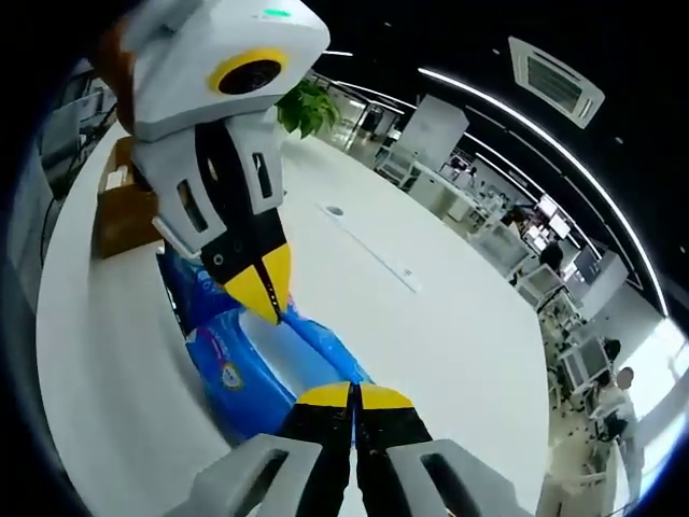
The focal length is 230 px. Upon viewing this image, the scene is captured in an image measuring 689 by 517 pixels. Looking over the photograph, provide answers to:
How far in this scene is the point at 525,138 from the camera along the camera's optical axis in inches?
125.06

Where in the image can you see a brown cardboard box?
[122, 211]

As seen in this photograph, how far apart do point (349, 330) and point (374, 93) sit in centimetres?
677.5

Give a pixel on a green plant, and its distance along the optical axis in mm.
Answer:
[309,106], 552 mm

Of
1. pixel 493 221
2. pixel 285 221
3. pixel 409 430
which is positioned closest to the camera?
pixel 409 430

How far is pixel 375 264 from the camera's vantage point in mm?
407

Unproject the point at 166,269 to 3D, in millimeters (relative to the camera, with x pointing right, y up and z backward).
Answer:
(-215, 8, -192)

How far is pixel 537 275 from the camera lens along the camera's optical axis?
1.734 m

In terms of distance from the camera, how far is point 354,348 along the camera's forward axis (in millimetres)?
254

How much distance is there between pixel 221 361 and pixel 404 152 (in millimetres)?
3471

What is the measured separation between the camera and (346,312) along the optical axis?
11.41 inches

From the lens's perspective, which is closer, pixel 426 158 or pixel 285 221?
pixel 285 221

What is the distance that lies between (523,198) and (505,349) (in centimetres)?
650.9

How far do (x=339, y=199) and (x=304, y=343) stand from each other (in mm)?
488

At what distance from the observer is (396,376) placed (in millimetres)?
249

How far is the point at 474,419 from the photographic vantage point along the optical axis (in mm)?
238

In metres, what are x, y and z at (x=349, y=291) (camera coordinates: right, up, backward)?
(-0.009, -0.021, -0.324)

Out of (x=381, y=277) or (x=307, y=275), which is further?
(x=381, y=277)

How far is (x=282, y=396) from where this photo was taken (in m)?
0.109
